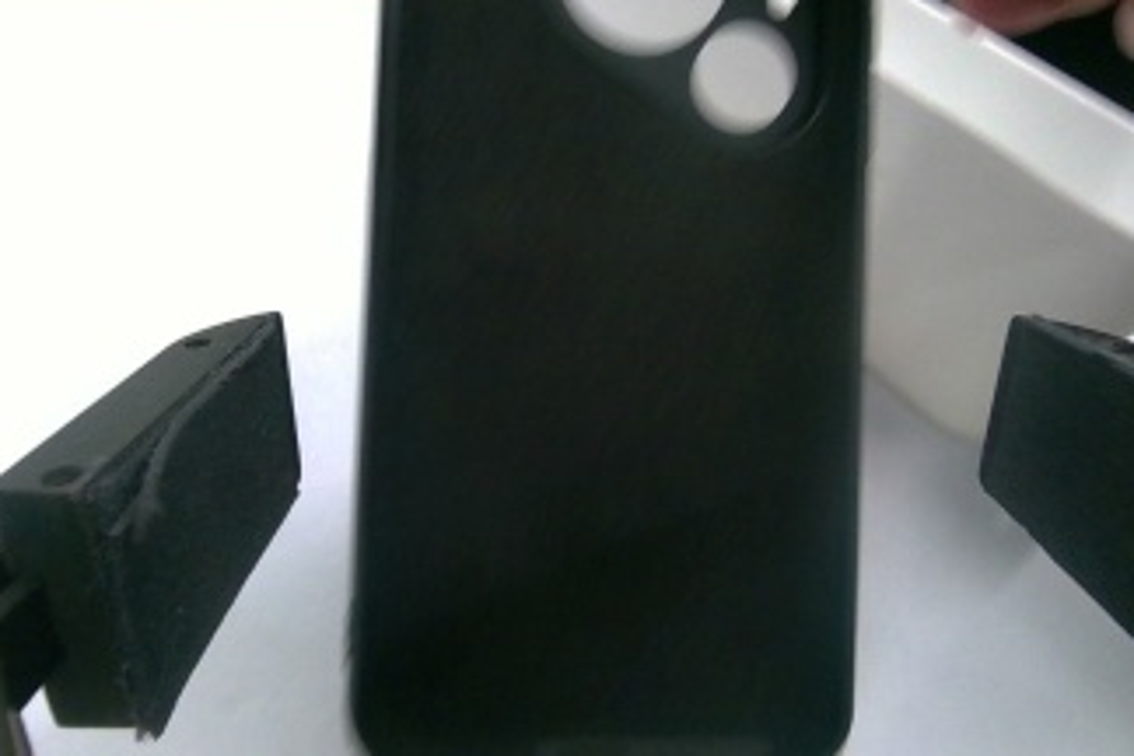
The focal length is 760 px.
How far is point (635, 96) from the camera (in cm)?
11.4
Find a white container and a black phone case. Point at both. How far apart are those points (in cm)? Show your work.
White container: at (1051, 211), depth ≈ 21.7 cm
Black phone case: at (607, 519), depth ≈ 11.4 cm
Difference in the image plane ≈ 14.8 cm
Depth difference = 21.7 - 11.4 = 10.3 cm
Total distance = √(difference in the image plane² + depth difference²) = √(14.8² + 10.3²) = 18.0 cm
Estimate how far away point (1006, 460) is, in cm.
9.5
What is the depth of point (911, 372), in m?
0.267
